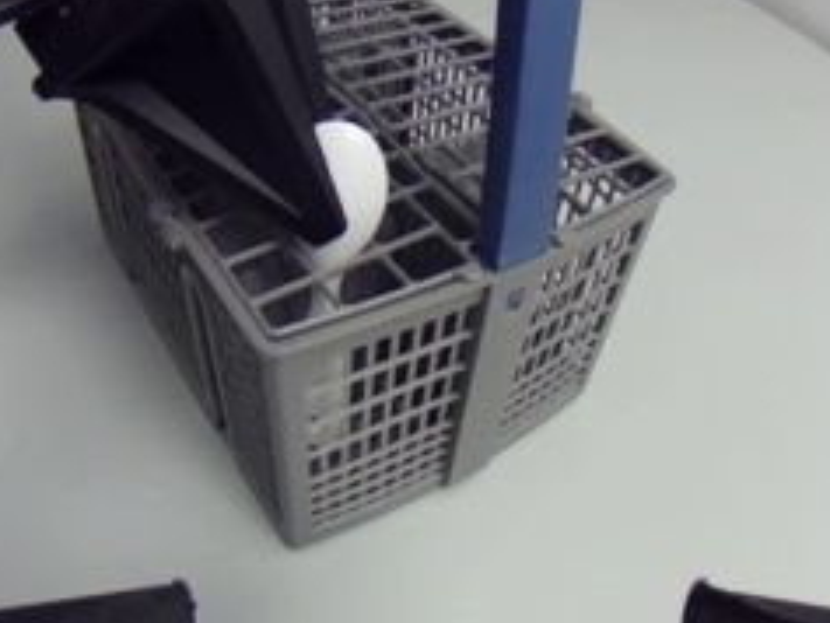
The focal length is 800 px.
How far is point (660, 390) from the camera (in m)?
0.352
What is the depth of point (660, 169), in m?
0.247
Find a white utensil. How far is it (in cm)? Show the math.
Location: (344, 176)
Edges: (344, 266), (356, 123)
Span in the image = √((356 - 344)² + (266 - 123)²) = 144 px
Real span ≈ 3.7 cm
Distance = focal length · real span / span in the image = 800 · 3.7 / 144 = 20.6 cm
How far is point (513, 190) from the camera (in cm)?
19.2
